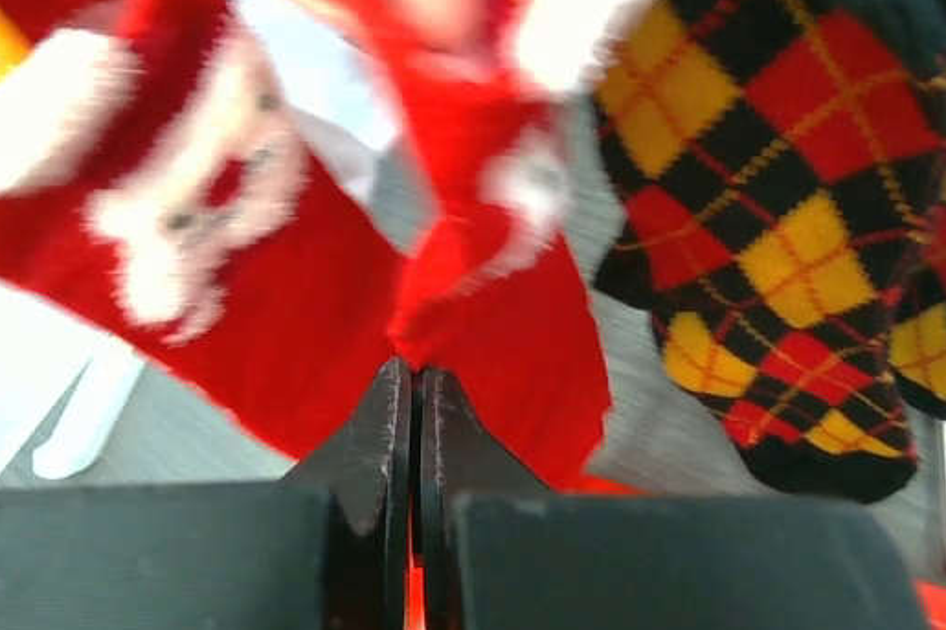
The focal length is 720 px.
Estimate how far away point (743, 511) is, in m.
0.034
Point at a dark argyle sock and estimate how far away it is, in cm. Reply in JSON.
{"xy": [781, 101], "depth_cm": 13.7}
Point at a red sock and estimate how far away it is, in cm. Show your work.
Position in the image: (135, 182)
Endpoints: (92, 322), (258, 48)
Size in pixels = √((258 - 92)² + (322 - 48)²) = 320 px
Actual size ≈ 6.0 cm
Depth = focal length · actual size / size in pixels = 720 · 6.0 / 320 = 13.5 cm
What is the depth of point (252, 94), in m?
0.137
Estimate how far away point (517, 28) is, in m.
0.085
